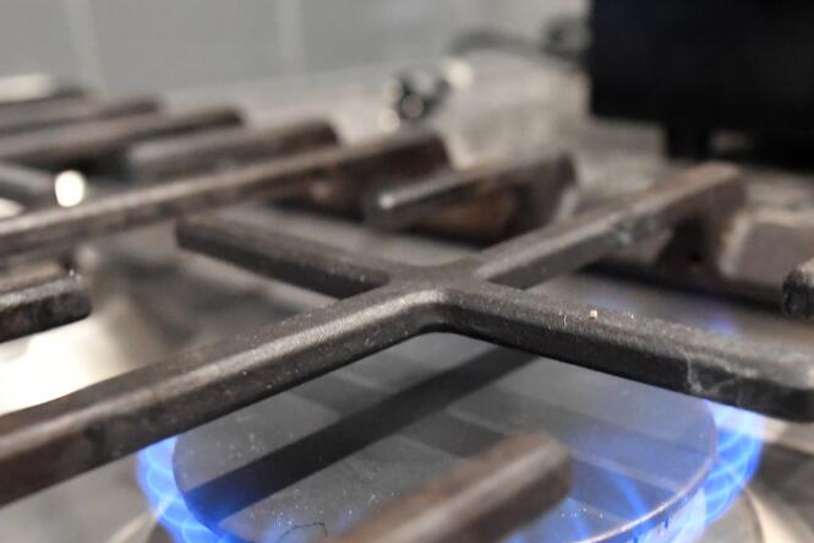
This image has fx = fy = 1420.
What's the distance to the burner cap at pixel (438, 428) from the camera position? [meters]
roughly 0.206 meters
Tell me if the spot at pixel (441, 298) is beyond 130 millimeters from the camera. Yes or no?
yes
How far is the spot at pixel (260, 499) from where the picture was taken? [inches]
roughly 7.4 inches
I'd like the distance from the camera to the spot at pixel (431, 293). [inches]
roughly 7.9 inches
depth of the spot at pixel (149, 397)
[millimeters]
roughly 164 millimeters
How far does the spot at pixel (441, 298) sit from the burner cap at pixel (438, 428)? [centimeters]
roughly 1.9 centimeters
